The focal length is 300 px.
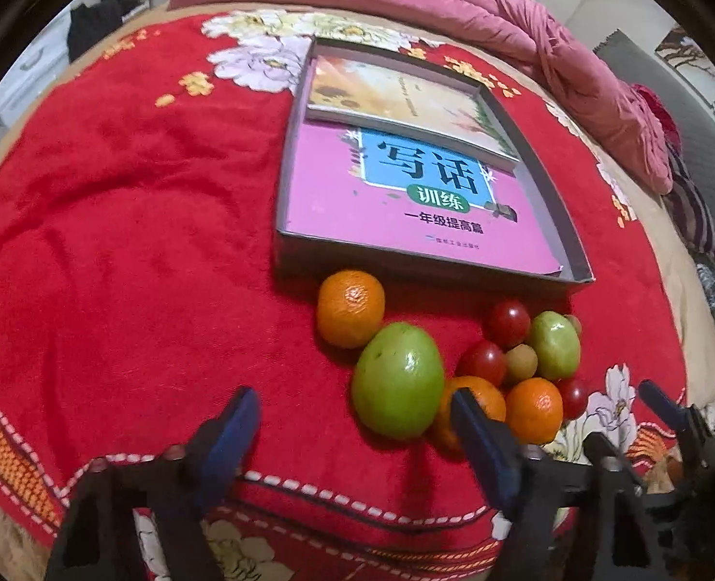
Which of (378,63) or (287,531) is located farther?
(378,63)

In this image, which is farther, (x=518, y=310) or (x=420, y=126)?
(x=420, y=126)

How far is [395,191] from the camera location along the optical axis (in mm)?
197

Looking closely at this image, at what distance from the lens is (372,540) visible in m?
0.11

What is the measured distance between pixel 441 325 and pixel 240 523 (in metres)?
0.15

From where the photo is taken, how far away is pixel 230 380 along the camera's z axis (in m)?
0.12

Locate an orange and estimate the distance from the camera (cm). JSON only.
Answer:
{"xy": [489, 397], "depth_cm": 13.1}

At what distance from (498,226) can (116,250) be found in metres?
0.26

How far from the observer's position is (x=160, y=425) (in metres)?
0.11

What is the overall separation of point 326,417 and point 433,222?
5.50 inches

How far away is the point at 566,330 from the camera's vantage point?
16.3 centimetres

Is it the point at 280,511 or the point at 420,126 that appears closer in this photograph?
the point at 280,511

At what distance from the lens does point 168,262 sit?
0.450ft

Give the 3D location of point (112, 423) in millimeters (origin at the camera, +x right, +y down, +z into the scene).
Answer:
(-121, 62, 98)

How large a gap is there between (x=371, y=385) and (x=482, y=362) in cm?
6.9

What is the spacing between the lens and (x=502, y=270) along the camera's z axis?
5.91 inches

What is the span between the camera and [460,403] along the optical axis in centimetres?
10.1

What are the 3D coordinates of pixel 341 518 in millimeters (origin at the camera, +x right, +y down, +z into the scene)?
(-8, 109, 112)
